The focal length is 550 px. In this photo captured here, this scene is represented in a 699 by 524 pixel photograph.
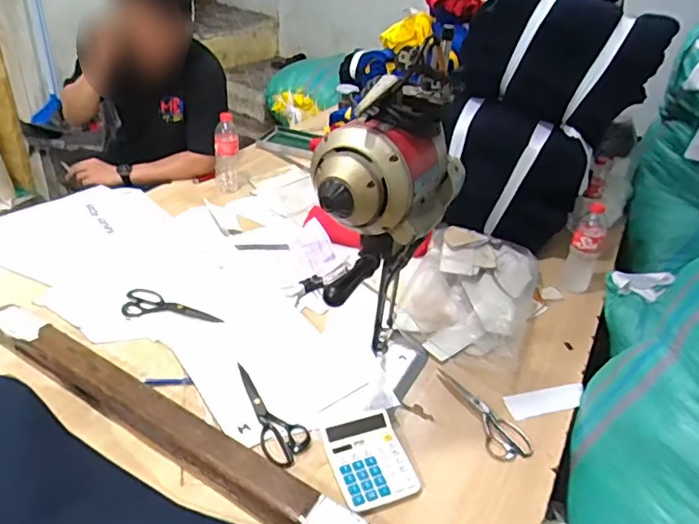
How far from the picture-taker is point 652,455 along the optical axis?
0.800 meters

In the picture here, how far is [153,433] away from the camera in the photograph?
0.841 meters

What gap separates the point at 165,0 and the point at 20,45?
4.548 feet

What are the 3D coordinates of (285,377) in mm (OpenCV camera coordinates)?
(-115, 209, 991)

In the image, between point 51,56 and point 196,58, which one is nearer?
point 196,58

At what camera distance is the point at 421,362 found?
1.054 metres

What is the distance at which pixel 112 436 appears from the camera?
0.864m

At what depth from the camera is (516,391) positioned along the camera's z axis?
3.380 feet

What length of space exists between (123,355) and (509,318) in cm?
76.4

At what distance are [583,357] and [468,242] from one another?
353 millimetres

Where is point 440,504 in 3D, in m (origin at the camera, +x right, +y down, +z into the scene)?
(0.134, 0.358, 0.814)

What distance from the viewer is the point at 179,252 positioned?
1.281 metres

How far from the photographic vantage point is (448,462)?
874 mm

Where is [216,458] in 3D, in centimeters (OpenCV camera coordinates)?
(-19.1, 28.2, 78.7)

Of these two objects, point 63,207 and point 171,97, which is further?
point 171,97

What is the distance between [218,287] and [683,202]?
53.08 inches

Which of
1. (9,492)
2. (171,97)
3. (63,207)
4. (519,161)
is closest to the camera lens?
(9,492)

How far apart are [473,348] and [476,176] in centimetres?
46.2

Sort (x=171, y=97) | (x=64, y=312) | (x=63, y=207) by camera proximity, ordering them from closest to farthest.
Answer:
(x=64, y=312) < (x=63, y=207) < (x=171, y=97)

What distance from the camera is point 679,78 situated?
1445 millimetres

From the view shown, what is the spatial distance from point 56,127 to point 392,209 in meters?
2.181

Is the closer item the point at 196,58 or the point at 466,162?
the point at 466,162

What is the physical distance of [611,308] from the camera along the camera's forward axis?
4.121 ft
